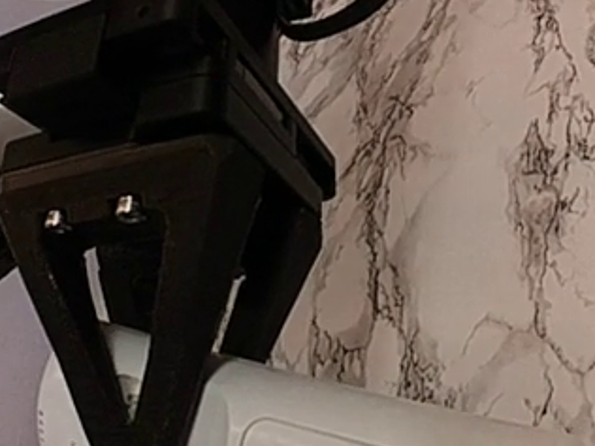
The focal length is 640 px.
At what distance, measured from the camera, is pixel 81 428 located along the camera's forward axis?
146 mm

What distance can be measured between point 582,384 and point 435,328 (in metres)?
0.094

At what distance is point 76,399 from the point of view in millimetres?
139

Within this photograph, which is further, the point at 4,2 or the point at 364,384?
the point at 4,2

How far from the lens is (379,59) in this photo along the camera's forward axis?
0.505 metres

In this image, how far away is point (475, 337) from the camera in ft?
0.995

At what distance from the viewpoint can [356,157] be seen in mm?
456

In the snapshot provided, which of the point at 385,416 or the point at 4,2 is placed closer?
the point at 385,416

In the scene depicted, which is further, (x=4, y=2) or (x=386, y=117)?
(x=4, y=2)

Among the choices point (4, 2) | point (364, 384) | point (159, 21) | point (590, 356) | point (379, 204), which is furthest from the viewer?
point (4, 2)

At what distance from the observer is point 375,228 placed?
0.402 meters

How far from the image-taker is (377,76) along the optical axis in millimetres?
492

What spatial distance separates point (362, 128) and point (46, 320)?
0.356 m

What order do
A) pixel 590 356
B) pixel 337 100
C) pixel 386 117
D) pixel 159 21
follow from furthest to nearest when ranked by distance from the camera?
pixel 337 100 > pixel 386 117 > pixel 590 356 > pixel 159 21

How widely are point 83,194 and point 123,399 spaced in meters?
0.048

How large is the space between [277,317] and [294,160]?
1.65 inches

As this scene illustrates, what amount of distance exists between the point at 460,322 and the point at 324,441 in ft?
0.678

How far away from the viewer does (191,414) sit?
5.28 inches

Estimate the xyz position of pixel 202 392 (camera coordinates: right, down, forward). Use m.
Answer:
(-0.022, 0.037, 0.137)

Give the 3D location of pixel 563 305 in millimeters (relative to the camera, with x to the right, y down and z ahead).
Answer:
(123, 38, 275)

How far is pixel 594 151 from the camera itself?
30.4 centimetres

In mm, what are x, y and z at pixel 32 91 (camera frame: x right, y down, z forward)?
(-57, -29, 128)

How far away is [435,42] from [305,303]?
21.8cm
